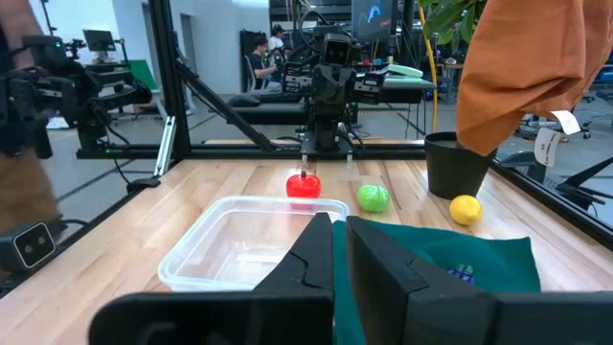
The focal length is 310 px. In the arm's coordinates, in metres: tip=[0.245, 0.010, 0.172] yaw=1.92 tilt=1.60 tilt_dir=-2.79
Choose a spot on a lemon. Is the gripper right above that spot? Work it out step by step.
Lemon: pixel (465, 207)
Where the gripper would land: below the image
Error right in the image ≈ 0.223 m
Error up in the image ≈ 0.317 m
Image right, in the arm's axes = (cos(yaw), sin(yaw)) = (cos(1.92), sin(1.92)) = (-0.342, 0.940)
Image up, in the arm's axes = (-sin(yaw), cos(yaw)) = (-0.940, -0.342)
Move = error right × image right + error up × image up = 0.223 × (-0.342, 0.940) + 0.317 × (-0.940, -0.342) = (-0.374, 0.101) m
New position = tip + move = (0.245, 0.010) + (-0.374, 0.101) = (-0.129, 0.111) m
Length of the move = √((-0.374)² + 0.101²) = 0.387 m
Lined up (within 0.02 m)? 0.387 ≥ 0.02, so no
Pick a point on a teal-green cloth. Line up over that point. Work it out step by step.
Teal-green cloth: pixel (501, 259)
Where the gripper would land: below the image
Error right in the image ≈ 0.230 m
Error up in the image ≈ 0.228 m
Image right, in the arm's axes = (cos(yaw), sin(yaw)) = (cos(1.92), sin(1.92)) = (-0.342, 0.940)
Image up, in the arm's axes = (-sin(yaw), cos(yaw)) = (-0.940, -0.342)
Move = error right × image right + error up × image up = 0.230 × (-0.342, 0.940) + 0.228 × (-0.940, -0.342) = (-0.293, 0.138) m
New position = tip + move = (0.245, 0.010) + (-0.293, 0.138) = (-0.048, 0.148) m
Length of the move = √((-0.293)² + 0.138²) = 0.324 m
Already lined up (within 0.02 m)? 0.324 ≥ 0.02, so no
